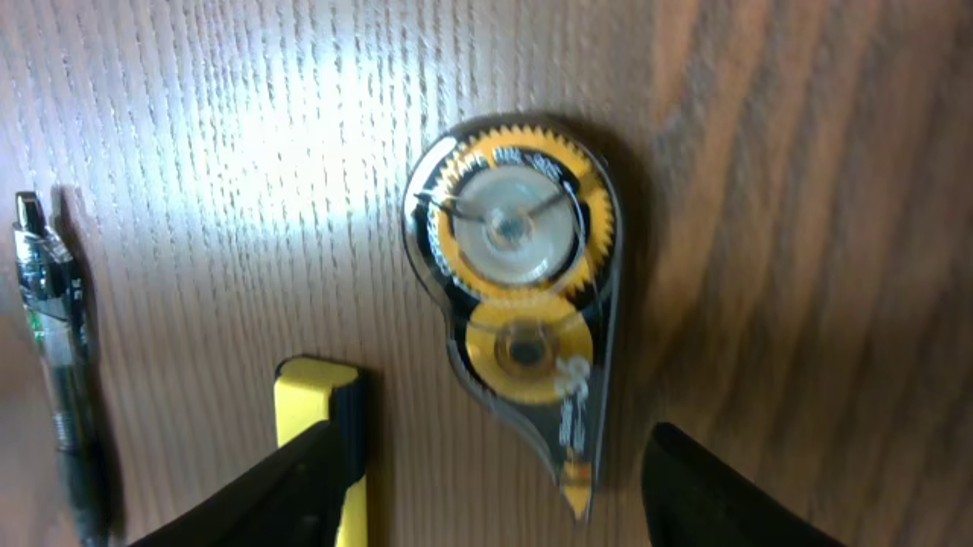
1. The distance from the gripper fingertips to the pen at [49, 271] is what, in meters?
It's 0.147 meters.
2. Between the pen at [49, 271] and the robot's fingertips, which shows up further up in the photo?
In the photo, the pen at [49, 271] appears further up.
